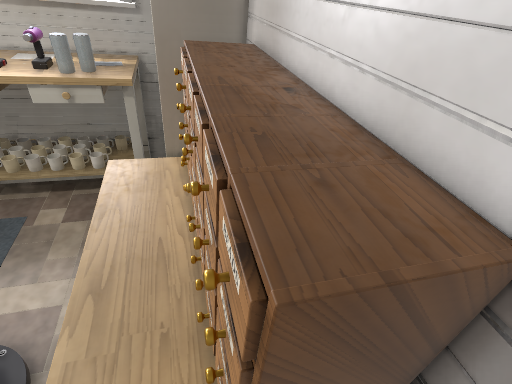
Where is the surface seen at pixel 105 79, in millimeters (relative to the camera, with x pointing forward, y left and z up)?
(1579, 830, 621)

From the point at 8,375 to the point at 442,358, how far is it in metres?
1.506

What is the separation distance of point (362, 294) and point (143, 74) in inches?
93.58

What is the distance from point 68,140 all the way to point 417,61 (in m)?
2.408

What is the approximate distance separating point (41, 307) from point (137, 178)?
3.303ft

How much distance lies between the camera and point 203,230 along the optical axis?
19.56 inches

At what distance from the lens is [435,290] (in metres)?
0.199

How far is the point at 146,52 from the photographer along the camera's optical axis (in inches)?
81.74

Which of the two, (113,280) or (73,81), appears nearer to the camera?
(113,280)

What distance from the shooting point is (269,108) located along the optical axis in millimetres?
412

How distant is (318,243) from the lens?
200 mm

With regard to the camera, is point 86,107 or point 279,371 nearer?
point 279,371

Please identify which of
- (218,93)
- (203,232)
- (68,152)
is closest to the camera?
(218,93)

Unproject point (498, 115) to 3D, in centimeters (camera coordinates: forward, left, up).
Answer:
(22.7, -19.2, 6.1)

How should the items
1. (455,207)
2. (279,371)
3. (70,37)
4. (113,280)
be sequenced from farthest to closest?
(70,37), (113,280), (455,207), (279,371)

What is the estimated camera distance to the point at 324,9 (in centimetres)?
46.0

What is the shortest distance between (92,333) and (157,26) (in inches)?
31.45

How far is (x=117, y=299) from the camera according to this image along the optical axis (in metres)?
0.573

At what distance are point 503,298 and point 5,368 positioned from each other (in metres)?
1.602

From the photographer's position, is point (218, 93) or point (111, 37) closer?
point (218, 93)

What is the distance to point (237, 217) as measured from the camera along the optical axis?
23.6cm

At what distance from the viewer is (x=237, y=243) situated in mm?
213

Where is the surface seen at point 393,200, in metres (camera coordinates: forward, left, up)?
(0.252, -0.121, -0.007)
